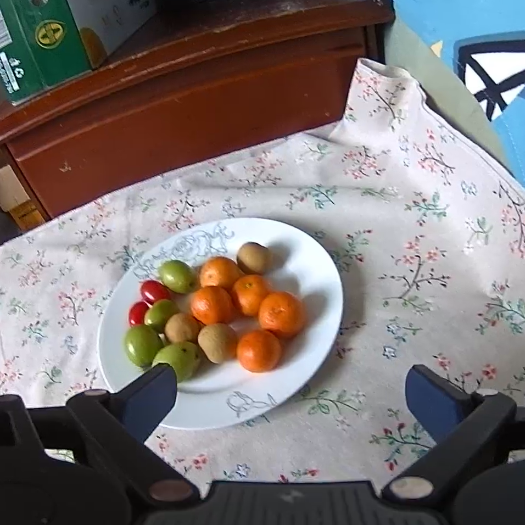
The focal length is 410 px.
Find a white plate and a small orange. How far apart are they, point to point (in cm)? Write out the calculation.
White plate: pixel (227, 394), depth ≈ 27.0 cm
Small orange: pixel (257, 351), depth ≈ 26.8 cm
Offset in the image plane ≈ 3.7 cm
Depth offset = 27.0 - 26.8 = 0.2 cm
Straight-line distance = √(offset in the image plane² + depth offset²) = √(3.7² + 0.2²) = 3.7 cm
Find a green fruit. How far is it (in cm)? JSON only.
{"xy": [141, 341], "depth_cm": 28.8}
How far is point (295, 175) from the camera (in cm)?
43.2
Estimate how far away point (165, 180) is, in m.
0.460
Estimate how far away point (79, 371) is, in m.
0.315
